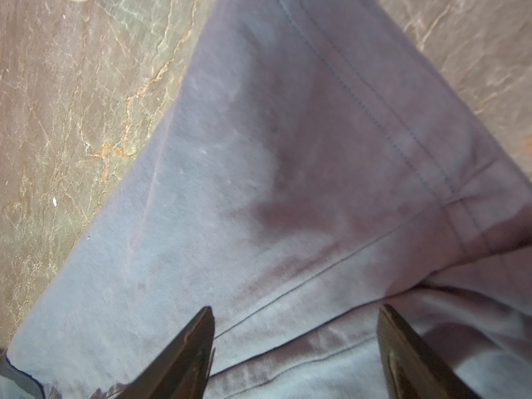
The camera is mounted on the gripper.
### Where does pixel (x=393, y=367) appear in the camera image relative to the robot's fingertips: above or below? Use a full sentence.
In the camera image, pixel (x=393, y=367) is below the robot's fingertips.

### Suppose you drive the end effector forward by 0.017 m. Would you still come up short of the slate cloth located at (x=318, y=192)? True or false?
True

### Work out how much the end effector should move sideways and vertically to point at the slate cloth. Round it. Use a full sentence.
Lining the jaws up with the slate cloth requires a translation of 0.01 m to the right and 0.04 m up.

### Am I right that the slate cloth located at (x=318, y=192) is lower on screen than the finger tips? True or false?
False.

